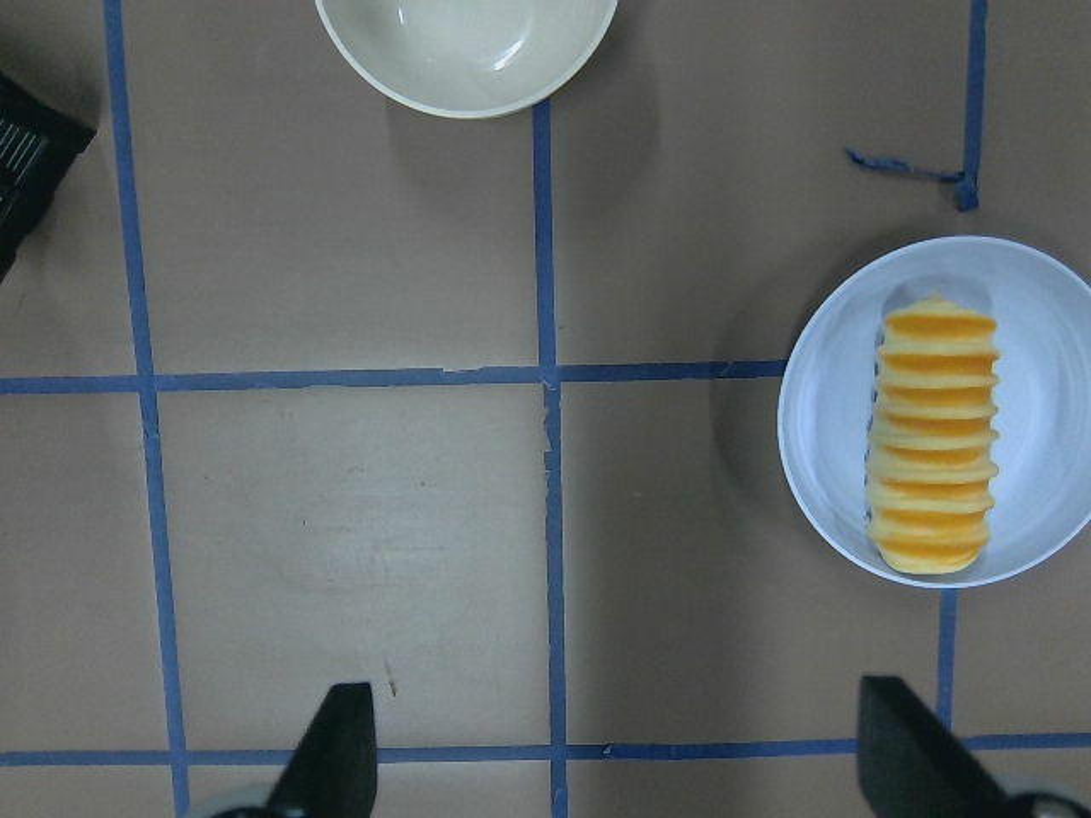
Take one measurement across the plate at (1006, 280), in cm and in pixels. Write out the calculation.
Actual span ≈ 19.8 cm
Edge pixels: (934, 239), (934, 587)
Apparent span = 587 - 239 = 348 px
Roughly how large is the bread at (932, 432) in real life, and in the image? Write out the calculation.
Actual span ≈ 15.2 cm
Edge pixels: (932, 297), (932, 573)
Apparent span = 573 - 297 = 276 px
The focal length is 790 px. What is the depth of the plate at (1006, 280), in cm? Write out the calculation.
Depth = focal length · actual span / apparent span = 790 · 19.8 / 348 = 44.9 cm
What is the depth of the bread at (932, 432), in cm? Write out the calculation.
Depth = focal length · actual span / apparent span = 790 · 15.2 / 276 = 43.5 cm
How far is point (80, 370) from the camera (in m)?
0.47
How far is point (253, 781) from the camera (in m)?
0.50
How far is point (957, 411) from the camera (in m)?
0.42
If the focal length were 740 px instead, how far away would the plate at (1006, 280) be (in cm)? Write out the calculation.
Depth = focal length · actual span / apparent span = 740 · 19.8 / 348 = 42.1 cm
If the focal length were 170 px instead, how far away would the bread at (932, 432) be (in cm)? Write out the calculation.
Depth = focal length · actual span / apparent span = 170 · 15.2 / 276 = 9.4 cm
